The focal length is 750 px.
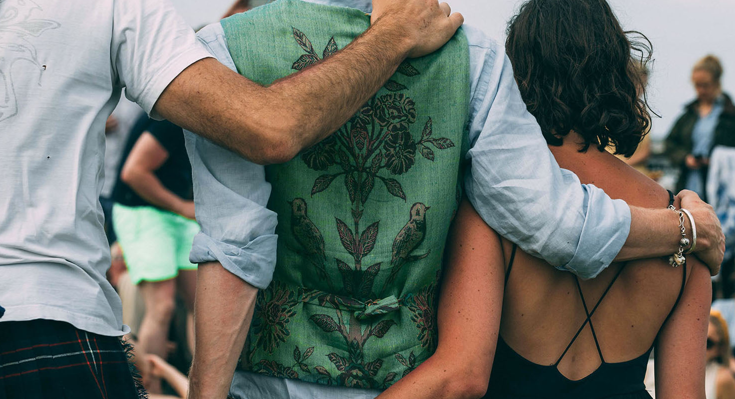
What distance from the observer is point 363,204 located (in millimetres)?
1642

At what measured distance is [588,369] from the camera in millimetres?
1876

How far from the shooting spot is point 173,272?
4.19 m

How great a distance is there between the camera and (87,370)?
137cm

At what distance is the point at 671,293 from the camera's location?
6.09 feet

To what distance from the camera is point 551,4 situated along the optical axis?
1943 millimetres

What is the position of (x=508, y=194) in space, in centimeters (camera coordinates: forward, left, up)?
(163, -31, 1)

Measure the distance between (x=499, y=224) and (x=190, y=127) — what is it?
28.2 inches

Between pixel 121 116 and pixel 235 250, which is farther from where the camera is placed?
pixel 121 116

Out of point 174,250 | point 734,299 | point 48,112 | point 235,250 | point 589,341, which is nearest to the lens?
point 48,112

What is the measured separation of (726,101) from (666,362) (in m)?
5.14

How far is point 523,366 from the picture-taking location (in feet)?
6.05

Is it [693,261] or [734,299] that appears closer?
[693,261]

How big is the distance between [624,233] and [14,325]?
1.26m

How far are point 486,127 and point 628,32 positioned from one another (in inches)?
24.6

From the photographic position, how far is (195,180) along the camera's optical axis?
161 cm

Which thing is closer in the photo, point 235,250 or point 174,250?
point 235,250

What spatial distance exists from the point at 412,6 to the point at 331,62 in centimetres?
26

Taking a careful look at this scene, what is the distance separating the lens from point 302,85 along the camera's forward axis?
1.40m

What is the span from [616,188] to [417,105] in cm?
57

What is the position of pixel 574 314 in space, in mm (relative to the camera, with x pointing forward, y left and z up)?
(1841, -506, -282)

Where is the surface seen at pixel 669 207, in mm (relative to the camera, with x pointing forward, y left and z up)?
(1867, -751, -20)

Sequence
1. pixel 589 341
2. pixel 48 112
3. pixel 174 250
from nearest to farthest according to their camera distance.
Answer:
pixel 48 112 → pixel 589 341 → pixel 174 250
